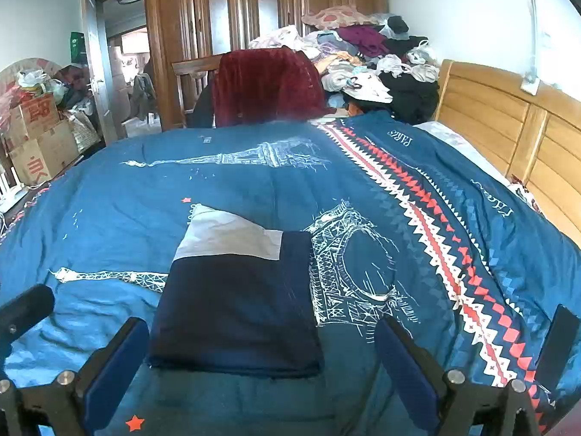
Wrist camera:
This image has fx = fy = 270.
Does the width of the navy garment at column 228, row 313 exceed 40 centimetres? (yes/no)
Answer:
no
Can you tell me which is farther away, the blue bedspread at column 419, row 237 or the navy garment at column 228, row 313?
Answer:
the blue bedspread
Estimate how far the cloth at column 257, row 85 lies from the navy garment at column 228, row 313 in the physical scene. A rough figure will do. Say it as you would aloud.
Answer:
one hundred forty-two centimetres
What is the distance between the camera and the cloth at column 257, row 85? A rough figure will do. Say it as you would aloud.
Answer:
one hundred thirty-four centimetres
